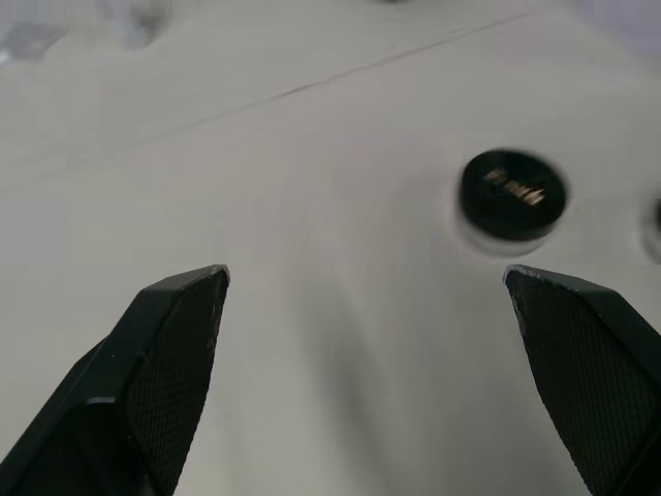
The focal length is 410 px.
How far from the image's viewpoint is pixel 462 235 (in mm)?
219

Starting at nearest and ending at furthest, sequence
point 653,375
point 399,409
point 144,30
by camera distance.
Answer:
point 653,375 → point 399,409 → point 144,30

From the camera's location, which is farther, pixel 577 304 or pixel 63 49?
pixel 63 49

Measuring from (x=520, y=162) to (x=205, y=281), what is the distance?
0.608 ft

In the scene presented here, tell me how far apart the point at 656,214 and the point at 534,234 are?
0.06 m

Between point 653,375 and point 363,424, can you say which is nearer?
point 653,375

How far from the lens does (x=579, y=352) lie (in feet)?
0.24

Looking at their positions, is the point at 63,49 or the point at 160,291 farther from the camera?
the point at 63,49

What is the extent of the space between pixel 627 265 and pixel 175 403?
214 mm

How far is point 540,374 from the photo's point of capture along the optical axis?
0.280ft

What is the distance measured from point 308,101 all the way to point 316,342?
19.7cm

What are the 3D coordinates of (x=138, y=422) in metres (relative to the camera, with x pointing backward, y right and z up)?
(-0.058, -0.028, -0.026)

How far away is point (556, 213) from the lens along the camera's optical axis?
195 mm

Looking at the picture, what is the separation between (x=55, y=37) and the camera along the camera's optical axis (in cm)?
44.4

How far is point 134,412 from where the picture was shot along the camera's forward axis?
57mm

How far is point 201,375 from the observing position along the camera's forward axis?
0.269 ft

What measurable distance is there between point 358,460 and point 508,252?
12.4cm

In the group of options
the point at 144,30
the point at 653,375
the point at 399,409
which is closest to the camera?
the point at 653,375

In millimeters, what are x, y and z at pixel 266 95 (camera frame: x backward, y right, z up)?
(-327, -52, 121)

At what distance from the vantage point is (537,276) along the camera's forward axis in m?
0.09

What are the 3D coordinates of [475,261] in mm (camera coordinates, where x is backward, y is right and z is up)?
(-210, 75, -9)

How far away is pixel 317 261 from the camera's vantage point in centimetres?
22.5

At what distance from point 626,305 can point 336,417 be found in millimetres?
133
